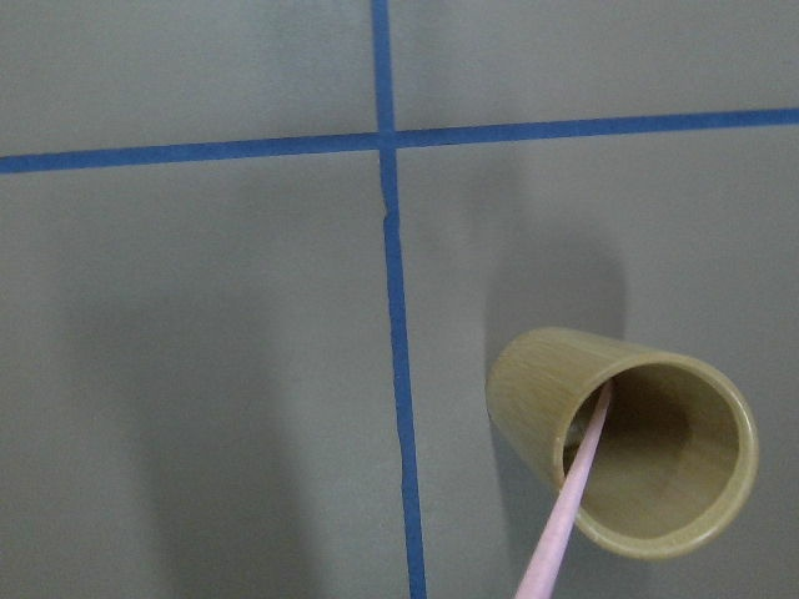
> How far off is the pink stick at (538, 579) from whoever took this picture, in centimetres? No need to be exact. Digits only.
16
